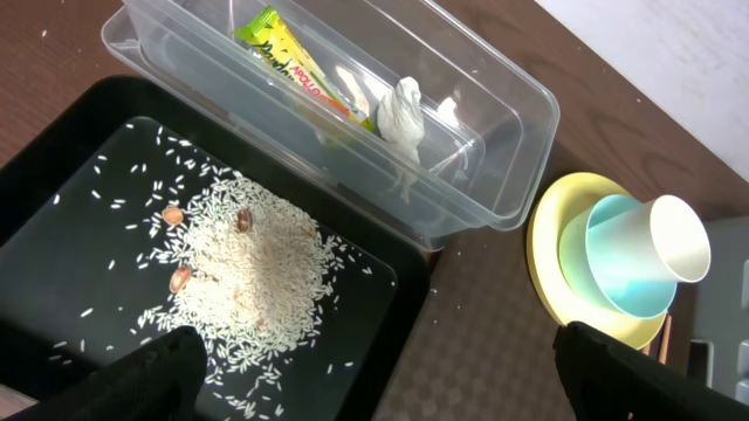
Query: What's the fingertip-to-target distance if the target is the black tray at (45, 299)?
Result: 25.5 centimeters
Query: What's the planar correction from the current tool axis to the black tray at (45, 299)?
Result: 21.0 centimeters left, 8.3 centimeters down
